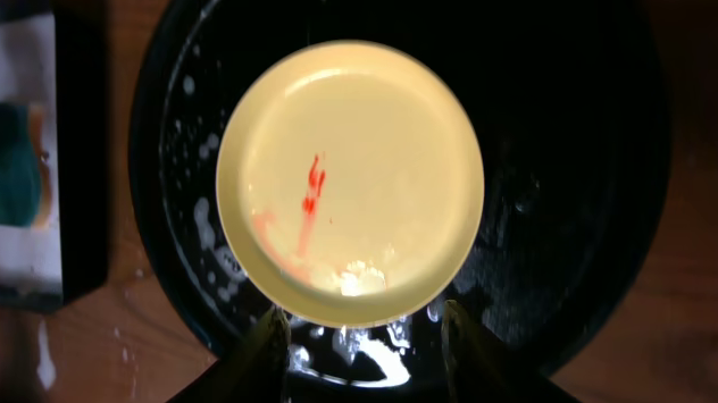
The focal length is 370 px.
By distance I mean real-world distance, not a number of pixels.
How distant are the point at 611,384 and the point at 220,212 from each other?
0.275m

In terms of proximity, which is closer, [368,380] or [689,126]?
[689,126]

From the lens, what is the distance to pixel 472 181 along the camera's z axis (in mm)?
226

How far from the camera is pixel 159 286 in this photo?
1.065 ft

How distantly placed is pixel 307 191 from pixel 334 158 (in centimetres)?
3.1

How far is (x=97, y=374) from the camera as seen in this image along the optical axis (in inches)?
14.01

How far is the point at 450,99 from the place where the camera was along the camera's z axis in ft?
0.726

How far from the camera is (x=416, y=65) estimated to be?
0.743ft

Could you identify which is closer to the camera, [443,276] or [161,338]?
[443,276]

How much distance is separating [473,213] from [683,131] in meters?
0.120

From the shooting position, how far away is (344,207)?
256 millimetres

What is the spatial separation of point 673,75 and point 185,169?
1.084 feet

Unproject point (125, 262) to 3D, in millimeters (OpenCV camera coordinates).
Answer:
(-215, 56, 335)

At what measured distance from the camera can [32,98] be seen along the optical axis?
31.3 cm

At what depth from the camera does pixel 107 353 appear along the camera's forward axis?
1.147ft

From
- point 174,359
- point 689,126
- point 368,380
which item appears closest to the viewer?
point 689,126

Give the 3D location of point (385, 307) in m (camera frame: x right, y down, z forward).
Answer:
(0.018, 0.071, 0.248)

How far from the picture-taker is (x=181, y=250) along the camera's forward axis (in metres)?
0.304

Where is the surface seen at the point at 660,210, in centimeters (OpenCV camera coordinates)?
(16.8, 0.5, 20.5)

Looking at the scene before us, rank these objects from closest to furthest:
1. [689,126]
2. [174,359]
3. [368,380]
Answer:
[689,126], [368,380], [174,359]

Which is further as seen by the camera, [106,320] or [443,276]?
[106,320]

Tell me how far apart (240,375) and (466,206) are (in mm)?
191

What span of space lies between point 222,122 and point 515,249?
22.9 cm
